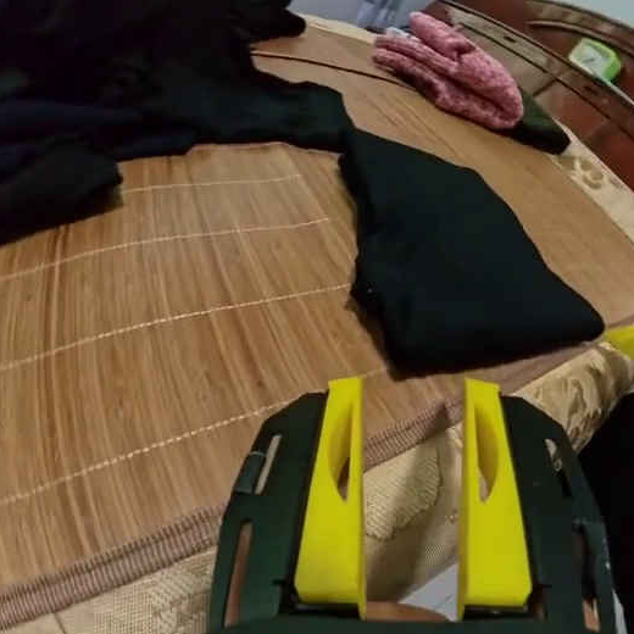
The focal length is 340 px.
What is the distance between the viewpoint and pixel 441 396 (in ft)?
0.756

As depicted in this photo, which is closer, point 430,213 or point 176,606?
point 176,606

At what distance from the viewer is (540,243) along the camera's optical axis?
472 millimetres

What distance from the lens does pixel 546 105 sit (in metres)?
1.159

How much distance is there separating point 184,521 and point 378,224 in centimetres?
27.2

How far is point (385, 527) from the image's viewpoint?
170 mm

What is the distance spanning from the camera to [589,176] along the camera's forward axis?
949 mm

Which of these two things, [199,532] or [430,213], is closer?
[199,532]

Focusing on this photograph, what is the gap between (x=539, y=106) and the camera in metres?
1.045

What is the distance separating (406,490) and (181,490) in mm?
130

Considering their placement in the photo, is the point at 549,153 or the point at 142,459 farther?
the point at 549,153

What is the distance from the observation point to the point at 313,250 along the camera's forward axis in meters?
0.302

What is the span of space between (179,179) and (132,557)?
0.316 meters

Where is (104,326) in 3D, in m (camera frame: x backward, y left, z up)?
(-0.209, 0.140, 0.000)

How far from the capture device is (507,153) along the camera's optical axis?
79.1 cm

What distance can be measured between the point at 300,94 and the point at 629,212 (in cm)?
111.2

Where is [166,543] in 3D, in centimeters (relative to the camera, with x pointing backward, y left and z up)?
(-13.9, 8.1, -10.3)

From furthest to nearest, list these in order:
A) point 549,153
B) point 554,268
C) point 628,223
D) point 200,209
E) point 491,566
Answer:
point 549,153 → point 628,223 → point 554,268 → point 200,209 → point 491,566

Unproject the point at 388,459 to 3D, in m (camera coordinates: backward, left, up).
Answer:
(-0.193, -0.041, -0.086)

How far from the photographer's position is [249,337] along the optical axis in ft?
0.755

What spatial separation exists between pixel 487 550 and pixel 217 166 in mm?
397

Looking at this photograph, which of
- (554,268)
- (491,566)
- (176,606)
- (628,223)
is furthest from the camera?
(628,223)

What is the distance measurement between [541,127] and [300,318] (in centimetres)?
122.9
